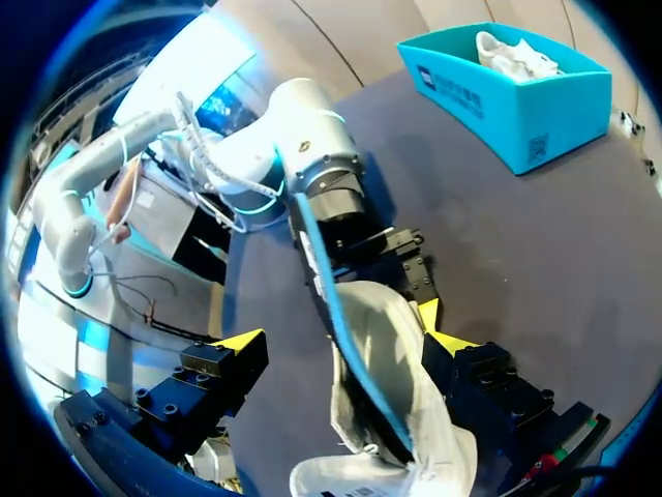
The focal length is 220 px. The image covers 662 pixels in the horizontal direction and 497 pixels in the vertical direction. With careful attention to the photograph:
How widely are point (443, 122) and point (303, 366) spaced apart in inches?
18.93

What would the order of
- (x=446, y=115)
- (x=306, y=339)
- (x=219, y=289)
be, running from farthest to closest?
(x=219, y=289) > (x=446, y=115) > (x=306, y=339)

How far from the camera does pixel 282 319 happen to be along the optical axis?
34.2 centimetres

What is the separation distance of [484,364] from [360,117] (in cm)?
57.7

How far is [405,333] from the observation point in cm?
16.3

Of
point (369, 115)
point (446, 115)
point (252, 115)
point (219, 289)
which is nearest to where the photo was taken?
point (446, 115)

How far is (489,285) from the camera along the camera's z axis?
0.200m

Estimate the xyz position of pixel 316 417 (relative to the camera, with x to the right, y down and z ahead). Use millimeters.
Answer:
(-41, 225, 238)

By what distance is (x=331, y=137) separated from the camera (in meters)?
0.218

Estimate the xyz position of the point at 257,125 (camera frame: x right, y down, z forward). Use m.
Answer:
(-0.127, -0.185, 0.255)

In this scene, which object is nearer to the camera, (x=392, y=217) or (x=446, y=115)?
(x=392, y=217)

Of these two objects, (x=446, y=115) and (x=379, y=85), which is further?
(x=379, y=85)

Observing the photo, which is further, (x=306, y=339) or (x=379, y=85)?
(x=379, y=85)

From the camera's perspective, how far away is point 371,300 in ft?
0.556

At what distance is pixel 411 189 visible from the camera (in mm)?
308

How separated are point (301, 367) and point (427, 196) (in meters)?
0.308

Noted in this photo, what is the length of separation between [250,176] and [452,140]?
0.323 meters

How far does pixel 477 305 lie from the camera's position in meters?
0.200

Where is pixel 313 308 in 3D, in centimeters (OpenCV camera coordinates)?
(-4.7, 7.9, 31.7)

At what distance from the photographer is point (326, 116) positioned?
0.227 meters

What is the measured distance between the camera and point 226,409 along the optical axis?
2.30 inches

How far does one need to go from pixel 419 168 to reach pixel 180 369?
14.39 inches

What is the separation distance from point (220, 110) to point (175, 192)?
1.075m
